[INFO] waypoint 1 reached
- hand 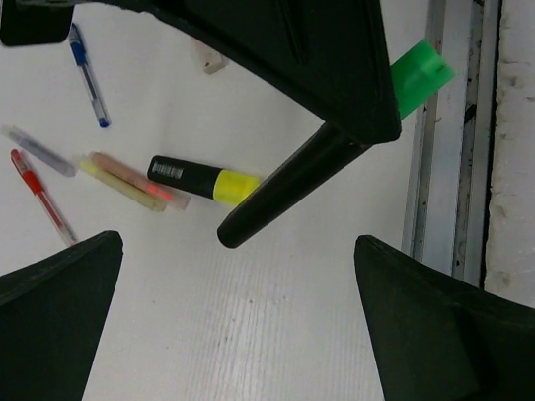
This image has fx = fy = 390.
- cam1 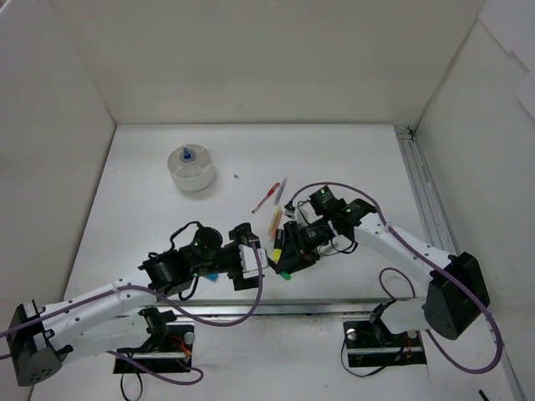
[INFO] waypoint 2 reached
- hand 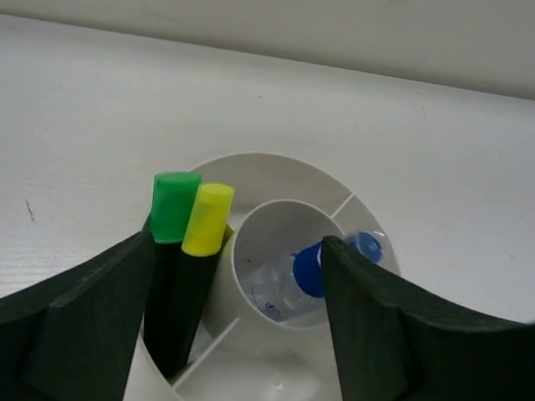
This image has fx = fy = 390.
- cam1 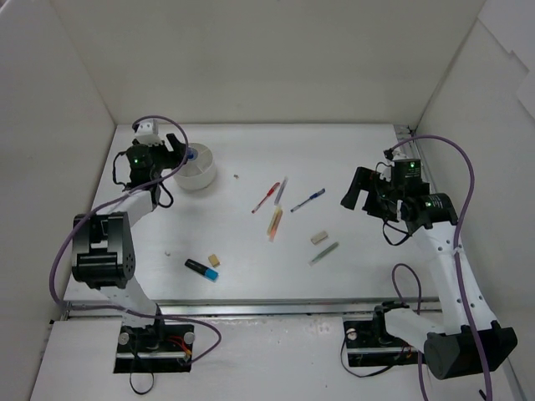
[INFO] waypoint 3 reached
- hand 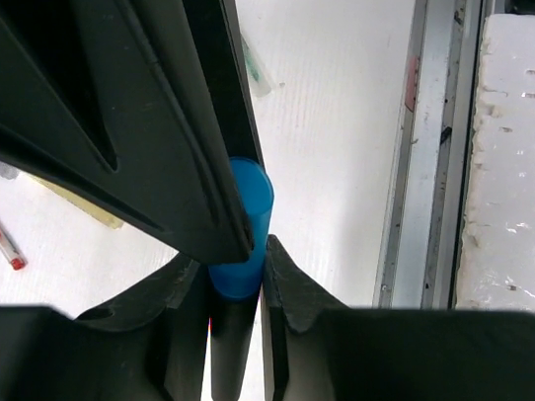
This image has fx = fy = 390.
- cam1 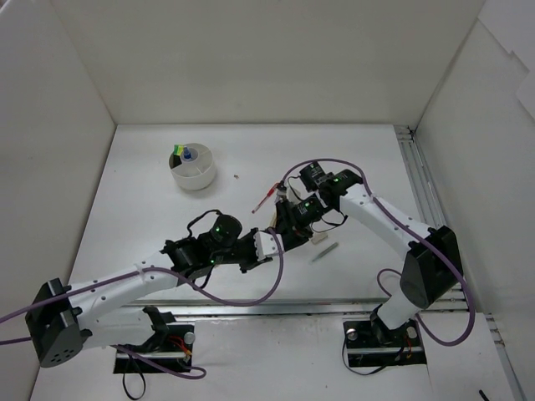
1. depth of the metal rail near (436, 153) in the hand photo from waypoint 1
0.301 metres
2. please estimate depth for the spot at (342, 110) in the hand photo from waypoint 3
0.298 metres
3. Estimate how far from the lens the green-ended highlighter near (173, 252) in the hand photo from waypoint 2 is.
0.182 metres
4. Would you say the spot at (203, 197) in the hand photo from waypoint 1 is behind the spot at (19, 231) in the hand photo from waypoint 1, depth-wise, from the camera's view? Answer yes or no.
no
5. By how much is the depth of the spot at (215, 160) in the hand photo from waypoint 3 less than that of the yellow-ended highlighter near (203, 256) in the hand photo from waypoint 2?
0.104 metres
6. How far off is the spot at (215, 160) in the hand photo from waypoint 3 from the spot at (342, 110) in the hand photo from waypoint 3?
0.241 metres
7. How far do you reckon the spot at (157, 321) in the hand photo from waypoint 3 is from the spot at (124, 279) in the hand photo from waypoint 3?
0.256 metres
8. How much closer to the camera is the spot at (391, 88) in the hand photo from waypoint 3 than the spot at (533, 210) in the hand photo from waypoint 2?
0.126 metres
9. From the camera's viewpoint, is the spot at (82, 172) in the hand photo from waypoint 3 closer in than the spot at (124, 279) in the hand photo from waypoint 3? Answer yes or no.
yes
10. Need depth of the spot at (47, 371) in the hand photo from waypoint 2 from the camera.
0.072 metres
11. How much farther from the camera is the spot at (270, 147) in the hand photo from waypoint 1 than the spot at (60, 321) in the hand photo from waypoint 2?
0.249 metres
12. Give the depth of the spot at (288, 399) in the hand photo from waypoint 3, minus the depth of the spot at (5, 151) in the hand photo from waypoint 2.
-0.214 metres
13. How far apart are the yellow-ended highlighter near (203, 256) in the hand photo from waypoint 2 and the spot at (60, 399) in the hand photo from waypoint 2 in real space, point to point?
0.104 metres
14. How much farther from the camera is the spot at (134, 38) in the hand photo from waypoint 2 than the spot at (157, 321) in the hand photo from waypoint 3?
0.298 metres
